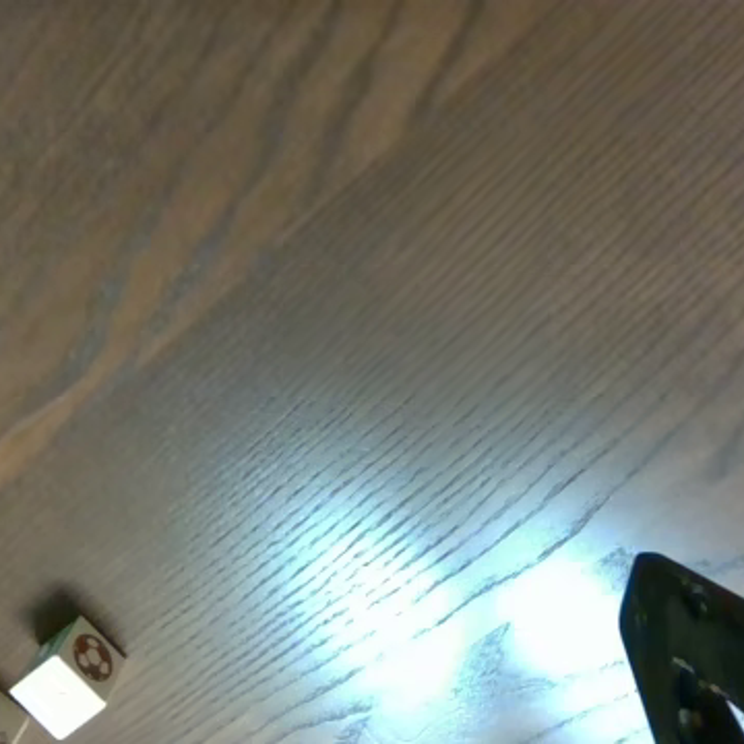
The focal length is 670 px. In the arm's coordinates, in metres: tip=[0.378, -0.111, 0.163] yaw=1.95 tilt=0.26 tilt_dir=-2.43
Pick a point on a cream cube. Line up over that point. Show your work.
Cream cube: pixel (65, 685)
Spot straight below the gripper: (317, 376)
Error right in the picture ≈ -0.101 m
Error up in the picture ≈ -0.127 m
Picture right, in the arm's axes = (cos(yaw), sin(yaw)) = (cos(1.95), sin(1.95)) = (-0.370, 0.929)
Picture up, in the arm's axes = (-sin(yaw), cos(yaw)) = (-0.929, -0.370)
Move = error right × picture right + error up × picture up = -0.101 × (-0.370, 0.929) + (-0.127) × (-0.929, -0.370) = (0.155, -0.047) m
Target = tip + move = (0.378, -0.111) + (0.155, -0.047) = (0.533, -0.158) m
Distance to move = √(0.155² + (-0.047)²) = 0.162 m
Lined up before moving (within 0.02 m)? 0.162 ≥ 0.02, so no
